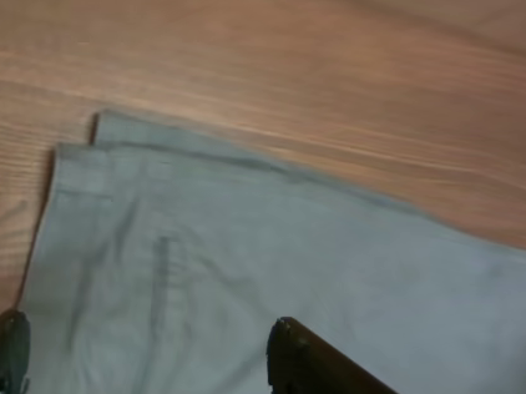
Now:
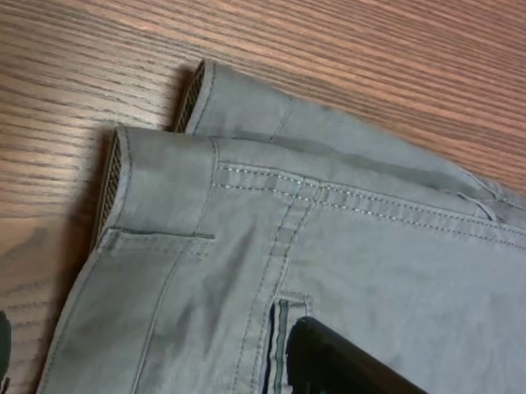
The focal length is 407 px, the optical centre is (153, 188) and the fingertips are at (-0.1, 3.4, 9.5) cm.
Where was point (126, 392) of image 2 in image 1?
[75, 292]
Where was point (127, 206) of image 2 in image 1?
[61, 180]
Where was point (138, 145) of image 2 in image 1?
[65, 150]
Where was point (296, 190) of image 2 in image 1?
[159, 170]
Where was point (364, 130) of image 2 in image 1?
[201, 139]
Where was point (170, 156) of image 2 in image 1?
[83, 154]
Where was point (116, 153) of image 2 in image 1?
[54, 155]
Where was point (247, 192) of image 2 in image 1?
[129, 172]
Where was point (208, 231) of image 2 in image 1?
[110, 193]
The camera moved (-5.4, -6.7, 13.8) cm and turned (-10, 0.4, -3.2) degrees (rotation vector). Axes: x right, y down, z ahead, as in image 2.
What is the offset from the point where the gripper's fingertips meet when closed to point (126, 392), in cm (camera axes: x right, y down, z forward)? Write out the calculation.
In image 1: (75, 292)
Lens distortion: small
Without the rotation = (75, 292) rotated by (10, -0.4, 3.2) degrees = (71, 215)
Parallax in y = 215 − 392 = -177 px
Pixels from centre = 215 − 188 = 27 px
Depth = (focal length × move down − pixels from centre × move ahead) / parallax = (407 × (-6.7) − 27 × 13.8) / (-177) = (-2726.9 − 372.6) / (-177) = -3099.5 / (-177) = 17.5 cm
Right of the camera = (x − centre x) × depth / focal length = (126 − 153) × 17.5 / 407 = -1.2 cm
Down from the camera = (y − centre y) × depth / focal length = (392 − 188) × 17.5 / 407 = 8.8 cm
Offset = (right, down, depth) − fingertips = (-1.2, 8.8, 17.5) − (-0.1, 3.4, 9.5) = (-1.1, 5.4, 8.0) cm
Between the fingers? no
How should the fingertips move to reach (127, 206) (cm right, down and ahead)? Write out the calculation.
In image 1: (61, 180)
Lens distortion: small
Without the rotation = (61, 180) rotated by (10, -0.4, 3.2) degrees = (59, 103)
Parallax in y = 103 − 206 = -103 px
Pixels from centre = 103 − 188 = -85 px
Depth = (focal length × move down − pixels from centre × move ahead) / parallax = (407 × (-6.7) − (-85) × 13.8) / (-103) = (-2726.9 − (-1173)) / (-103) = -1553.9 / (-103) = 15.1 cm
Right of the camera = (x − centre x) × depth / focal length = (127 − 153) × 15.1 / 407 = -1.0 cm
Down from the camera = (y − centre y) × depth / focal length = (206 − 188) × 15.1 / 407 = 0.7 cm
Offset = (right, down, depth) − fingertips = (-1.0, 0.7, 15.1) − (-0.1, 3.4, 9.5) = (-0.9, -2.7, 5.6) cm
Between the fingers? no
